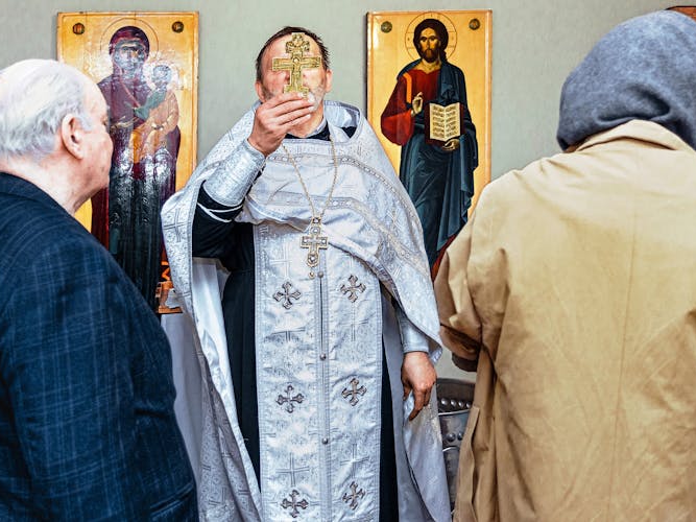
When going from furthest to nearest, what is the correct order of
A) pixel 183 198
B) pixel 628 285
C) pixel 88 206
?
pixel 88 206 > pixel 183 198 > pixel 628 285

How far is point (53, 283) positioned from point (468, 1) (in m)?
3.00

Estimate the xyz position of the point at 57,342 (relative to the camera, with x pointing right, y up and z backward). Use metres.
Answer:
(-0.46, -0.13, -1.46)

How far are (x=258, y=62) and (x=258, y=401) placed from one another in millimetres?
1082

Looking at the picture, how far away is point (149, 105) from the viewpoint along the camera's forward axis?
3996 millimetres

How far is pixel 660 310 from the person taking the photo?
1617 millimetres

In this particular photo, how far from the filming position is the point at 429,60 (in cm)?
399

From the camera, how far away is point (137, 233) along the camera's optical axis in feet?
13.0

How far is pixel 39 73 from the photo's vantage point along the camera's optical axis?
1599mm

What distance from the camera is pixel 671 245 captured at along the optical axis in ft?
5.26

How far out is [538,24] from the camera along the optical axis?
405cm

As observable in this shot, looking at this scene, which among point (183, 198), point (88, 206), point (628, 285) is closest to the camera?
point (628, 285)

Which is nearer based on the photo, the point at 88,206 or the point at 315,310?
the point at 315,310

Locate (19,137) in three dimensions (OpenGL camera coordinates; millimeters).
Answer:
(-558, 210, -1569)

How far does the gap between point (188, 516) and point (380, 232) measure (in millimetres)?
1341

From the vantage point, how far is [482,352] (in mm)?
1927

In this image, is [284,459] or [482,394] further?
[284,459]

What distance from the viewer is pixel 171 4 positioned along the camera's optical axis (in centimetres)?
403

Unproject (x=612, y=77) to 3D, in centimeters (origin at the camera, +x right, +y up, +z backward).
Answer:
(49, 34, -171)

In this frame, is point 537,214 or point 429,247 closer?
point 537,214

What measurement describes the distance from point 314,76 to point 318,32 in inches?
50.4

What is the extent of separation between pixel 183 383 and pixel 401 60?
67.3 inches

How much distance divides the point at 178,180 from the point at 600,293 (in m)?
2.62
